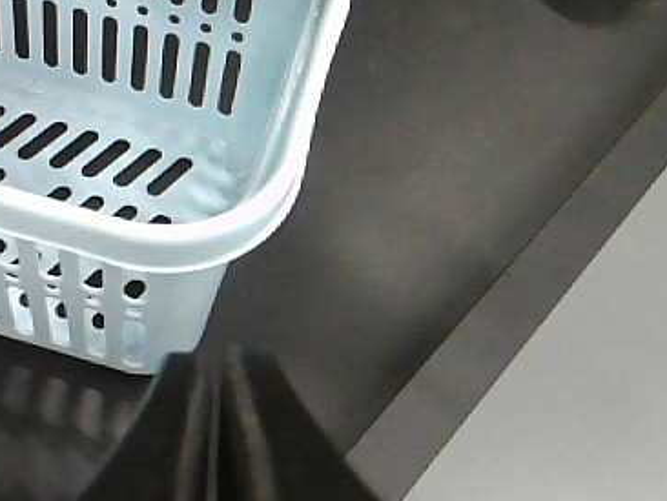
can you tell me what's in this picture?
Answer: a pale blue plastic basket with slotted sides sits on a dark surface, with the dark gripper tips showing at the bottom and a light grey area off to the right.
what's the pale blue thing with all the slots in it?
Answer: a plastic basket
Tell me the distance from the camera to point [50, 325]. Answer in inches. No need to be exact. Number only.
Answer: 15
How far into the scene is the table @ [474, 150], counting from the camera? Answer in inches. No need to be exact. Number only.
Answer: 21
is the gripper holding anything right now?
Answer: no, it doesn't look like it's holding anything.
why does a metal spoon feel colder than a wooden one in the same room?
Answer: metal conducts heat away from your hand faster than wood does.
How far does point [50, 297] sit from the table @ [474, 150]? Answer in inches. No need to be exact. Number only.
Answer: 11
